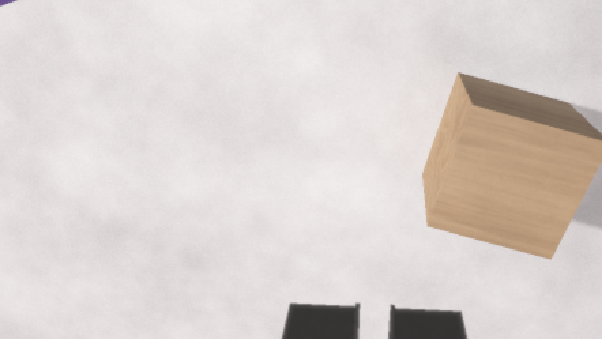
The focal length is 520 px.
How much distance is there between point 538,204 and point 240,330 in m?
0.188

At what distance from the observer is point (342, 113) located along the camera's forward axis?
24.2 centimetres

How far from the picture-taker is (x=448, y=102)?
226mm

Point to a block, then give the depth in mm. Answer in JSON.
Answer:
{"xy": [510, 166], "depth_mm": 185}

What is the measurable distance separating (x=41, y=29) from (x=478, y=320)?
261mm

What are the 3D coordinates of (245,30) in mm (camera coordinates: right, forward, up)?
(-24, 234, 61)

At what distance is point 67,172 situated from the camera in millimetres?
280

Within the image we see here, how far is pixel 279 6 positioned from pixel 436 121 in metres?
0.086

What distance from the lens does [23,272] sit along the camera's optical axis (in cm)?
31.4

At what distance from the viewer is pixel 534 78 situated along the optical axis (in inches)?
8.64

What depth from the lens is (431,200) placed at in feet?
0.675

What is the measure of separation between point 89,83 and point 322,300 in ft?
0.530

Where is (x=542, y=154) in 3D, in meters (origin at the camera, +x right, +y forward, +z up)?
(0.087, 0.181, 0.006)

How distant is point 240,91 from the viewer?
0.246 meters

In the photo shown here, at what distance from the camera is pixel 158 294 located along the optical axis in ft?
0.996
